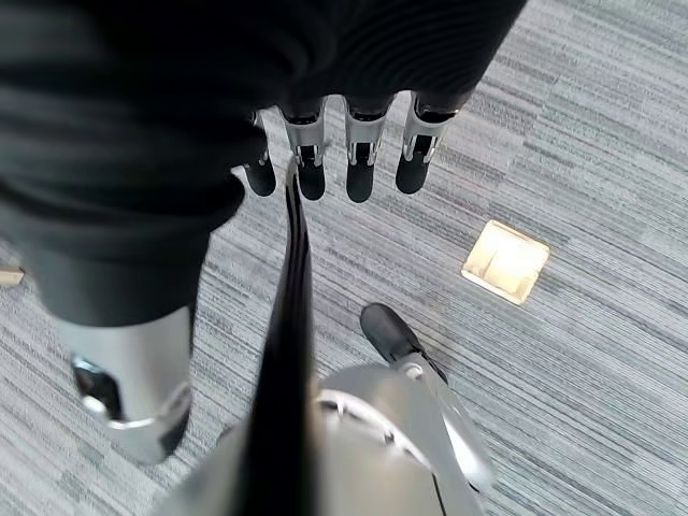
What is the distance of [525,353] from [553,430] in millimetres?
125

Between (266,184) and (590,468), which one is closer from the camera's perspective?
(266,184)

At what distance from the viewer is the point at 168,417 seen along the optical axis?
6.3 cm

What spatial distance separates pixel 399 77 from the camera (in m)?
0.078

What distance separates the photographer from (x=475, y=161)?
0.566 meters

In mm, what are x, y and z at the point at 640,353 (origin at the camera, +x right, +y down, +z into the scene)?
(478, 121, 519)

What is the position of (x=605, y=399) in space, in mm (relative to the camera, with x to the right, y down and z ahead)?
(430, 194, 525)

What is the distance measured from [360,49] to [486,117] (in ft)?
1.971

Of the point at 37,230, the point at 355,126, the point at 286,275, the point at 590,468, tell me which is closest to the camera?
the point at 37,230

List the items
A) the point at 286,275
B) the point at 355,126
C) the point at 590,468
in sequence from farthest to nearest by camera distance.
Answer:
the point at 590,468, the point at 355,126, the point at 286,275

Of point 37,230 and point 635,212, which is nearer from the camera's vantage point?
point 37,230

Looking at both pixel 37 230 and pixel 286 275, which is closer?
pixel 37 230

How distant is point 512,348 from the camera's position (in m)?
0.550

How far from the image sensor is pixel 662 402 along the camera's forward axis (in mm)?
511

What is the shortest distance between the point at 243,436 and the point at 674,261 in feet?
2.327

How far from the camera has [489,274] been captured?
563 millimetres

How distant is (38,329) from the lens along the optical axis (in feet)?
2.278

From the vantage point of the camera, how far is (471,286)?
0.564 meters

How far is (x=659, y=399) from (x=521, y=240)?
0.313 metres

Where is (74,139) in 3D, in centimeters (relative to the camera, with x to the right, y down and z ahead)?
(-3.0, -1.6, 4.0)

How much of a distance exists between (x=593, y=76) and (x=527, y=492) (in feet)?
2.216

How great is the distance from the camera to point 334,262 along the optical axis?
593mm

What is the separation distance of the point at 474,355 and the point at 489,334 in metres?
0.041
